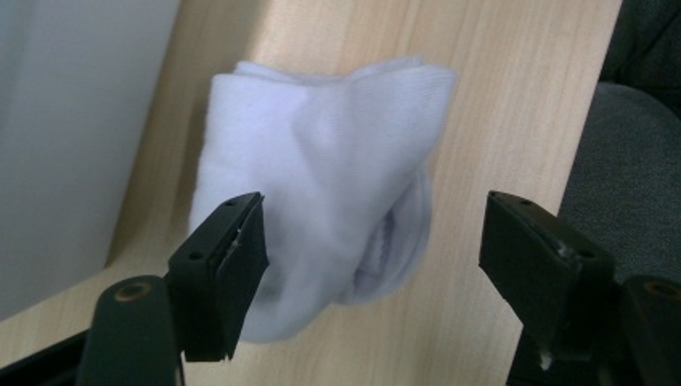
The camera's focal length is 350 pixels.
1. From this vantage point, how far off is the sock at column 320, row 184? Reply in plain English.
Close to 0.118 m.
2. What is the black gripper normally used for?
Grasping and picking things up
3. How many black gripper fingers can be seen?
Two
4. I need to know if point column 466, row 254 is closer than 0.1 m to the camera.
no
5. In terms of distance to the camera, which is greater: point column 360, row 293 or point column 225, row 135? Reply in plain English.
The farther one is point column 360, row 293.
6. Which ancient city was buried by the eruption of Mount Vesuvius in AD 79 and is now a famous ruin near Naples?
Pompeii
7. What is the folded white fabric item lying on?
It is lying on a light wood-look surface.
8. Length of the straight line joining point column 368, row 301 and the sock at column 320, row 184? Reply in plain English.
Best guess: 0.063 m.
